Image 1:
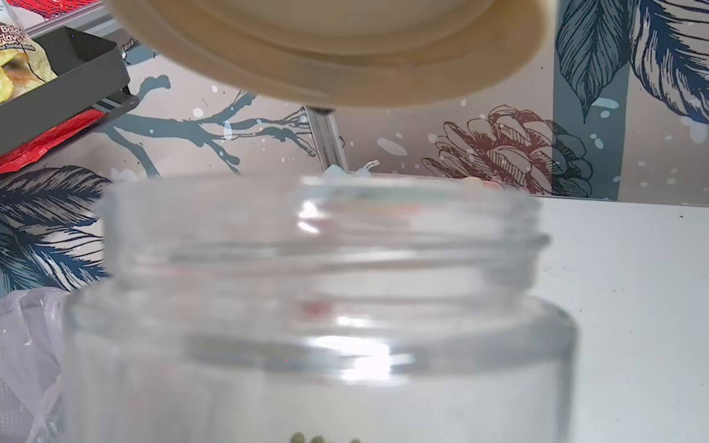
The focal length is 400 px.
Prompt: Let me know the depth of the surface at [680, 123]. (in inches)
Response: 23.8

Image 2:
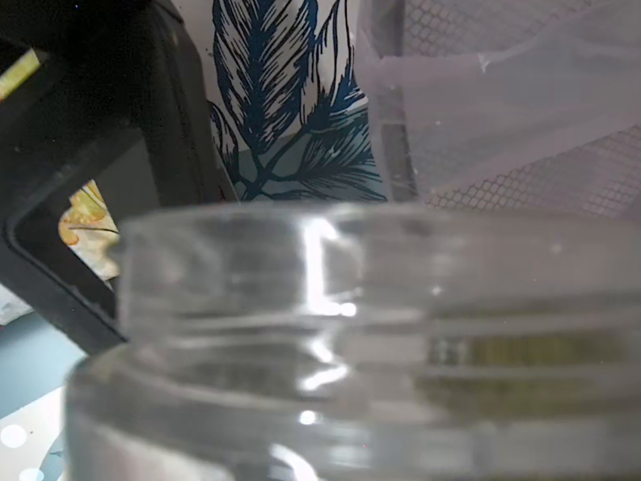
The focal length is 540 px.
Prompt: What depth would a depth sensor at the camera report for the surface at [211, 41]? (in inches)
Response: 17.9

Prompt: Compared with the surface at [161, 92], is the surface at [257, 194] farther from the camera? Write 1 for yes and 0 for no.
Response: 1

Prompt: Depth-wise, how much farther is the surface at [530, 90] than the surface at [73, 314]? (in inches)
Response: 1.6

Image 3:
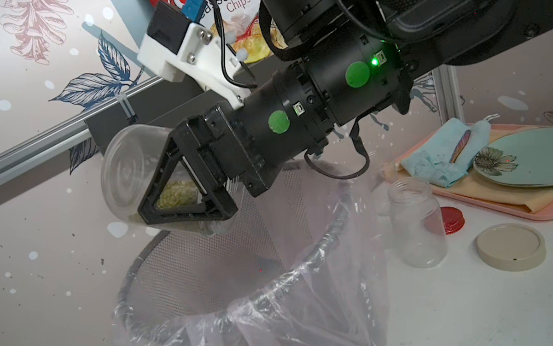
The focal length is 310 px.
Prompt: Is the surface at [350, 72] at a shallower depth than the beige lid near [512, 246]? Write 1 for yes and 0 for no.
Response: 1

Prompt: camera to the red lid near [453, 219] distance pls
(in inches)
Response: 22.4

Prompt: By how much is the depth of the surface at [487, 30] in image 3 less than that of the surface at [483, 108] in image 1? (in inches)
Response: 21.4

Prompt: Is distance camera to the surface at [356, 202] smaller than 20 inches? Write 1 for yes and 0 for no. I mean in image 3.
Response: 1

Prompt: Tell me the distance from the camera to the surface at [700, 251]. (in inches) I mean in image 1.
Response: 20.1

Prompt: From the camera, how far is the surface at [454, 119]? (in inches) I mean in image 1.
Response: 29.8

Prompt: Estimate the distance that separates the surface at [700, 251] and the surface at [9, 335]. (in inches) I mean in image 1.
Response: 26.7

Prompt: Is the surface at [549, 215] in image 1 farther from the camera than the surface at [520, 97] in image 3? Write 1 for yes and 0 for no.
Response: 0

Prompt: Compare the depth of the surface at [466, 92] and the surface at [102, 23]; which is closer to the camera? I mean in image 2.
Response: surface at [102, 23]

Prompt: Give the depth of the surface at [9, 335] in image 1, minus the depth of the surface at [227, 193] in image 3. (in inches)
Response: 1.4

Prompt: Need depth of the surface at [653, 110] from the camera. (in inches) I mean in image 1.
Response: 24.0

